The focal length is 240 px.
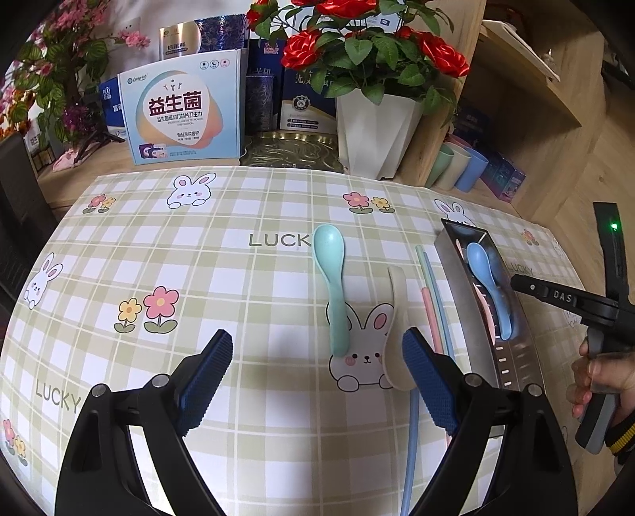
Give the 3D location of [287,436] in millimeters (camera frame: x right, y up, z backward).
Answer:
(-22, -136, -157)

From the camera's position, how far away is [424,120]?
36.6cm

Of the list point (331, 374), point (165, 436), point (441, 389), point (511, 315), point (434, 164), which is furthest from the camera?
point (434, 164)

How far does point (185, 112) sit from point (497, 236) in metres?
0.66

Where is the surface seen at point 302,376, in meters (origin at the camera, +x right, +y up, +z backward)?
(-0.011, -0.095, -0.192)

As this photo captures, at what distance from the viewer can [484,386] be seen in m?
0.06

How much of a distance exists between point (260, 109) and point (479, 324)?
604 millimetres

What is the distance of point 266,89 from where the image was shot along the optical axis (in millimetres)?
454

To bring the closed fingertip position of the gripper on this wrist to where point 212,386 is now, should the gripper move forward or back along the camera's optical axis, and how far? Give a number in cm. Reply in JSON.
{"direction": "back", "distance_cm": 4.8}

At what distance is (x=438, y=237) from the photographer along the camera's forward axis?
31.5cm

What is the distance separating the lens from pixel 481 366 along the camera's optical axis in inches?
7.49

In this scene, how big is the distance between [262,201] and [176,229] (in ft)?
0.42

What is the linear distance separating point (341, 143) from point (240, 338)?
1.307 feet

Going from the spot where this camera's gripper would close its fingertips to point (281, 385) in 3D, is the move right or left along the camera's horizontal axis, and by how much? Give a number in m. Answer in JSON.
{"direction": "left", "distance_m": 0.028}

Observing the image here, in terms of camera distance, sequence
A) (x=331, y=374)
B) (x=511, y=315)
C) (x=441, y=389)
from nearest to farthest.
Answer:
1. (x=441, y=389)
2. (x=331, y=374)
3. (x=511, y=315)

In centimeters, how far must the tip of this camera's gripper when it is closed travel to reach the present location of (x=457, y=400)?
8.4

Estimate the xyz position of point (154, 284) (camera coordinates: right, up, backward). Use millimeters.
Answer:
(-175, -22, -224)

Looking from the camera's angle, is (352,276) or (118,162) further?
(118,162)

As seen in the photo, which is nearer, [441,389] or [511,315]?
[441,389]

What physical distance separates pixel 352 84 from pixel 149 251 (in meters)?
0.36

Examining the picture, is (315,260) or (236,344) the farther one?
(315,260)

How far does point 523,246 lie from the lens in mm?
387

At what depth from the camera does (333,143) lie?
56.0 centimetres

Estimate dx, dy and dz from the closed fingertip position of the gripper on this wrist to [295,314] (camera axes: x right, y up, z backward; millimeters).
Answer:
(-19, -14, -99)

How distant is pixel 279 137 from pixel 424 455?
65.7cm

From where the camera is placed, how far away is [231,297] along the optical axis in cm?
23.1

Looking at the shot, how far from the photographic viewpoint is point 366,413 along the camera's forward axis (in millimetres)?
176
